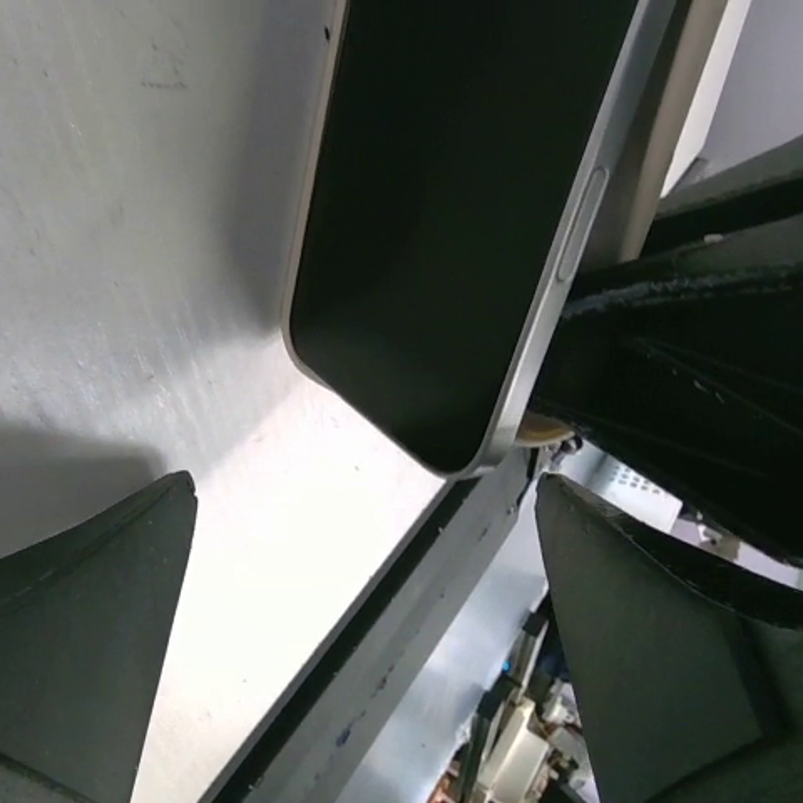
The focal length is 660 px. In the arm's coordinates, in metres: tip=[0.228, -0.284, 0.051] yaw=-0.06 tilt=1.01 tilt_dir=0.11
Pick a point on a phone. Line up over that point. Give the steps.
Phone: pixel (474, 124)
Spot straight below the gripper: (242, 428)
Gap right in the image ~ 0.012 m
Gap up in the image ~ 0.079 m
Image right, in the arm's axes = (cos(yaw), sin(yaw)) = (cos(-0.06), sin(-0.06)) = (0.998, -0.060)
Image up, in the arm's axes = (-sin(yaw), cos(yaw)) = (0.060, 0.998)
Move = gap right * image right + gap up * image up = 0.012 * (0.998, -0.060) + 0.079 * (0.060, 0.998) = (0.017, 0.078) m
New position = tip + move = (0.228, -0.284) + (0.017, 0.078) = (0.245, -0.206) m
Length of the move = sqrt(0.017**2 + 0.078**2) = 0.080 m
Lined up before the move (within 0.02 m)? 0.080 >= 0.02, so no
